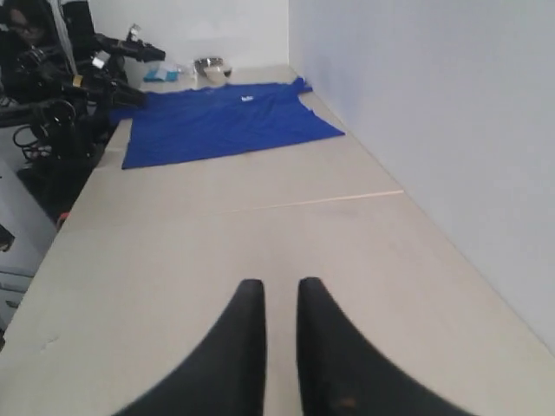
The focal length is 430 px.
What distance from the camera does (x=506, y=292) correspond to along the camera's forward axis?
61.3 cm

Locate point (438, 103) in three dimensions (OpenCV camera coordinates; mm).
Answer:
(280, -152, 742)

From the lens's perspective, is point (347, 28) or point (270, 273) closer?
point (270, 273)

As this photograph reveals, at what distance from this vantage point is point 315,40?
1.54 metres

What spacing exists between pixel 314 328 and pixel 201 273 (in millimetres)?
634

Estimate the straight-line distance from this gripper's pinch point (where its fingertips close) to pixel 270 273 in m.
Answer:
0.58

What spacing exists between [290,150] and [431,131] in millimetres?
441

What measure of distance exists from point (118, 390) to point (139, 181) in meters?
0.58

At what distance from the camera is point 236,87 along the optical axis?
1757mm

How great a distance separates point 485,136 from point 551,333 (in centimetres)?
27.3

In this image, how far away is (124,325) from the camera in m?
0.61

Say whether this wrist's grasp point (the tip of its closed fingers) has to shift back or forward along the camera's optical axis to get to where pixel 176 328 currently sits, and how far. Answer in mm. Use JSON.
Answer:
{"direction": "forward", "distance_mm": 475}

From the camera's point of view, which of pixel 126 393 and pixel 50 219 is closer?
pixel 126 393

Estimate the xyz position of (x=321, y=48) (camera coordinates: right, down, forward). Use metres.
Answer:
(0.154, -0.490, 1.470)

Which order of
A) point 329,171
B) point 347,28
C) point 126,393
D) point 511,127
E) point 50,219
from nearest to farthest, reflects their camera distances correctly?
point 126,393
point 511,127
point 329,171
point 347,28
point 50,219

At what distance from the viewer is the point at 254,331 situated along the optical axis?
88mm

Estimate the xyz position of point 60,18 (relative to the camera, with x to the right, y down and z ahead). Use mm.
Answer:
(-628, -504, 1255)

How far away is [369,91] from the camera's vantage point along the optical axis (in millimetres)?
1058

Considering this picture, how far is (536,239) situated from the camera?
54.3cm

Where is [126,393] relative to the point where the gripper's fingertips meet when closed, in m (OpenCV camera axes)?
(-0.179, 0.204, 0.390)

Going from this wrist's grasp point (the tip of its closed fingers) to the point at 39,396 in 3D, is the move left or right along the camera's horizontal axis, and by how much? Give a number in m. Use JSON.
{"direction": "left", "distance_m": 0.282}

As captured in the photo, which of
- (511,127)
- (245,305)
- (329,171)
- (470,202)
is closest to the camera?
(245,305)

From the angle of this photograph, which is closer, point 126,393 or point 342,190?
point 126,393

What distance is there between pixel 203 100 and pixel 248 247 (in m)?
1.00

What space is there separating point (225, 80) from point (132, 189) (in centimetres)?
105.4

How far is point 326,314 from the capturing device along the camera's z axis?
0.09 m

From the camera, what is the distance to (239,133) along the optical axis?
1278 millimetres
